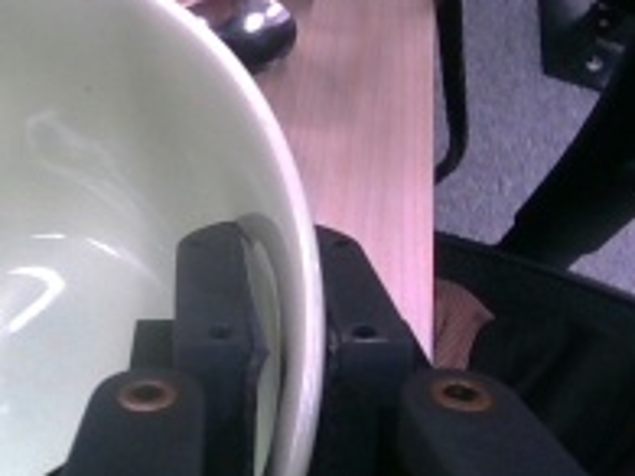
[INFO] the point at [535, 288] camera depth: 43.0 cm
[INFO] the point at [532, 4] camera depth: 144.6 cm
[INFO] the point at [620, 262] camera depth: 120.0 cm
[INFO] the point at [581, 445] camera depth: 33.2 cm
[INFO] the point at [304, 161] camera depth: 25.2 cm
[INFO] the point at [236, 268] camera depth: 9.0 cm
